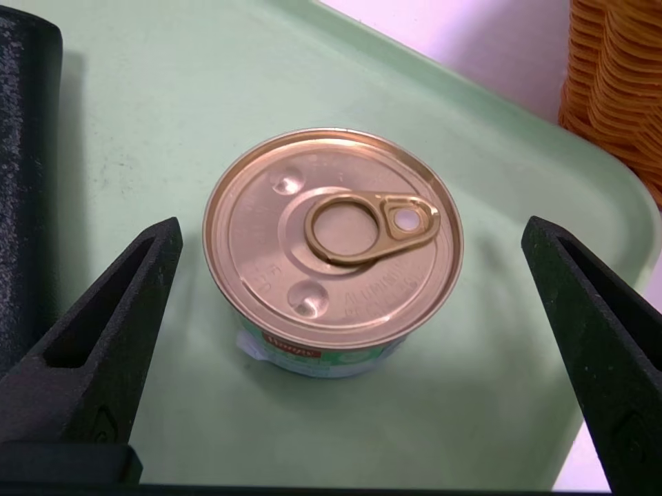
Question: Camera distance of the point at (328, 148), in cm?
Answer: 12.9 cm.

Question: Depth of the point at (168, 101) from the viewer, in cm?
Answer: 18.4 cm.

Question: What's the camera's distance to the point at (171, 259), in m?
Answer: 0.113 m.

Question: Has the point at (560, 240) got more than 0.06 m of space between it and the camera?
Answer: Yes.

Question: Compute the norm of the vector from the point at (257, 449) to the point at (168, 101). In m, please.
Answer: 0.141 m.

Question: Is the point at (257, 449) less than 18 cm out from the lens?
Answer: Yes.

